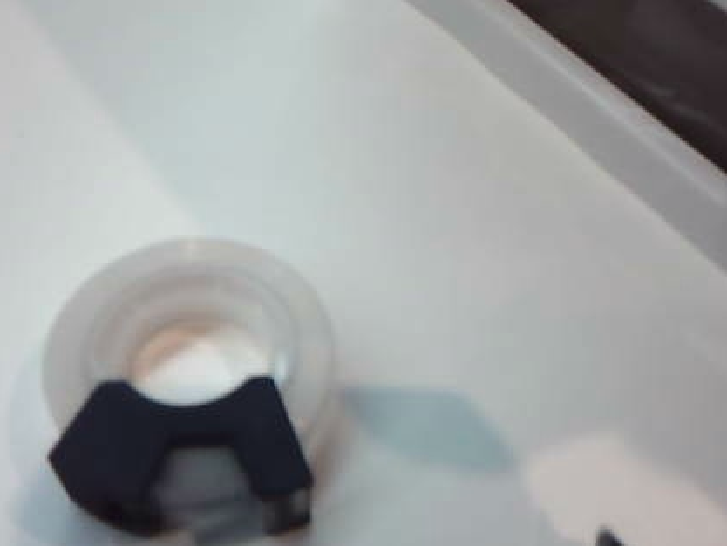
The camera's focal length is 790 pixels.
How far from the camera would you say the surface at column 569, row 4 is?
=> About 17.4cm.
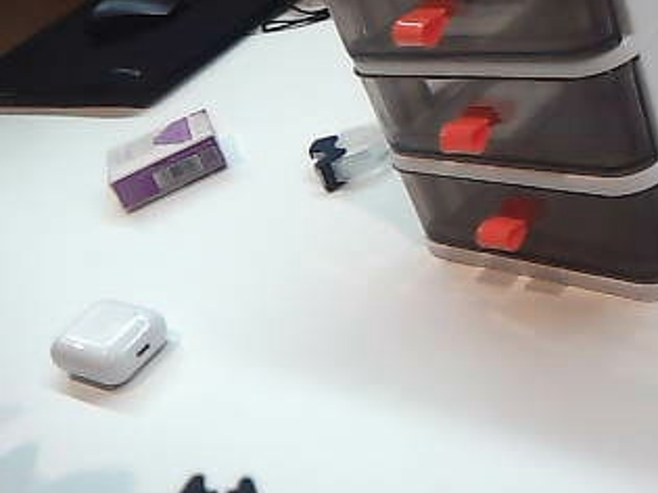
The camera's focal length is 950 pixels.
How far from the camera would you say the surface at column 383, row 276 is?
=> About 46.1cm.
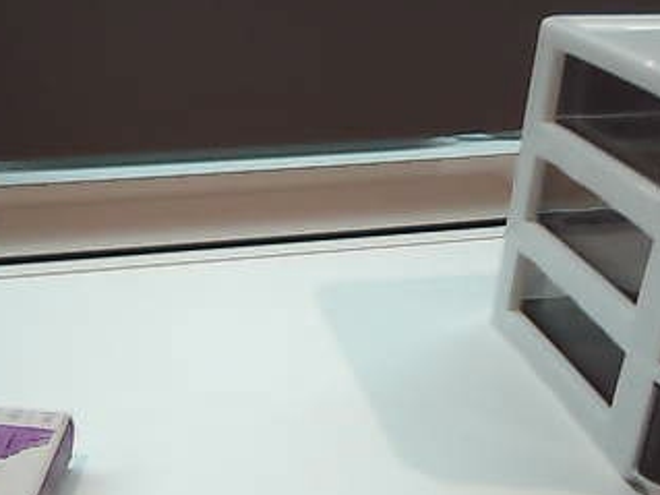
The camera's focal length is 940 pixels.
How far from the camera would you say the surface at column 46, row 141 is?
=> About 65.4cm.
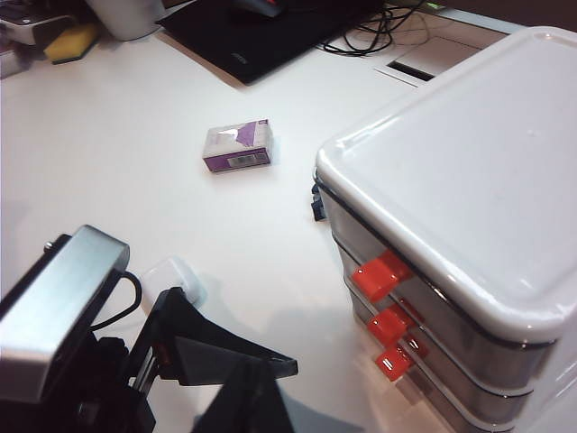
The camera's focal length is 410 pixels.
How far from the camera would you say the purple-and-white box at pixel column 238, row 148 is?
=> About 46.3cm.
